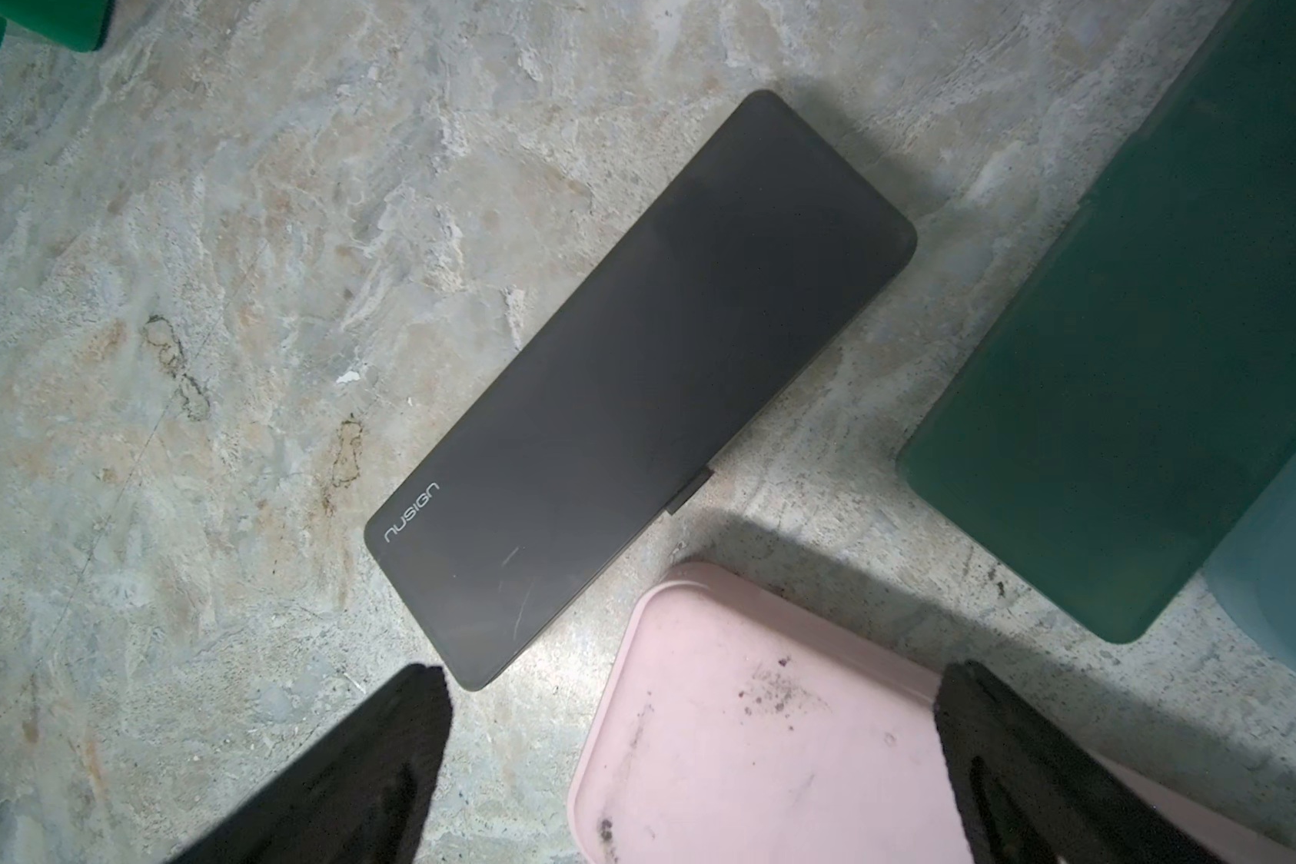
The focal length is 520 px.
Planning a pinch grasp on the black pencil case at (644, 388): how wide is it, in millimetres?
70 mm

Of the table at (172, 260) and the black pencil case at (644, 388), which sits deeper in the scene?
the table

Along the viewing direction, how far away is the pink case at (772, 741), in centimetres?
14.4 cm

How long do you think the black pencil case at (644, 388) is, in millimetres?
194 mm

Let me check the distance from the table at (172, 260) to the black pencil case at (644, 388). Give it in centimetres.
24.3 cm

